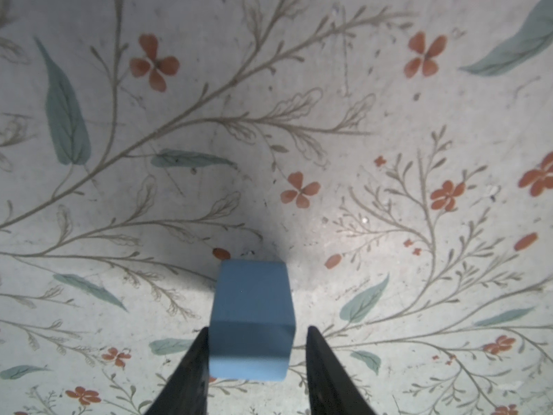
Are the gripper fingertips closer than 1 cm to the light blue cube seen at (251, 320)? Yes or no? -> no
